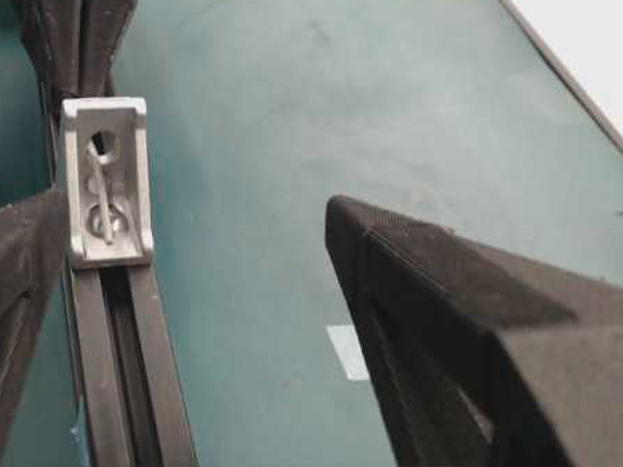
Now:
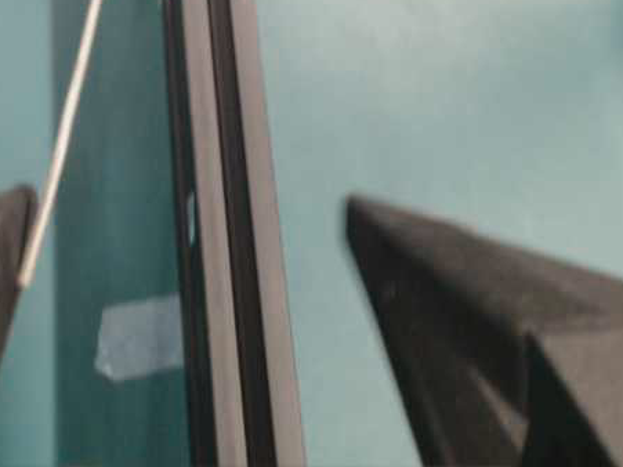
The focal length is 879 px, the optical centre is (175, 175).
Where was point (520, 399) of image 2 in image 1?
on the gripper
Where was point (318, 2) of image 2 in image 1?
[305, 444]
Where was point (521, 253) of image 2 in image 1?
on the gripper
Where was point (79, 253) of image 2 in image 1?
out of view
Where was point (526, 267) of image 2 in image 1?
on the gripper
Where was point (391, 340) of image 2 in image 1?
on the gripper
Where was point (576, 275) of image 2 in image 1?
on the gripper
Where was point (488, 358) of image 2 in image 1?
on the gripper
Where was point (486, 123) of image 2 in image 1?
out of view
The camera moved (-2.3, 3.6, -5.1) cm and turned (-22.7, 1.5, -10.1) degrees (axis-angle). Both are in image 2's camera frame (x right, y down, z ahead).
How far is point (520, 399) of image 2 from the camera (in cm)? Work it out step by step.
Match in image 1: it moves with the camera, so can't triangulate
Depth ≈ 9.6 cm
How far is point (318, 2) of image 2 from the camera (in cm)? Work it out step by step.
Match in image 1: (305, 444)
Lens distortion: small
Corrected for the turn = (305, 444) rotated by (22.7, -1.5, 10.1) degrees = (260, 105)
Disparity in y = 105 - 2 = 103 px
Pixels from centre = 105 - 175 = -70 px
Depth = (focal length × move down - pixels from centre × move ahead) / disparity = (879 × 3.6 - (-70) × (-5.1)) / 103 = (3164.4 - 357) / 103 = 2807.4 / 103 = 27.3 cm
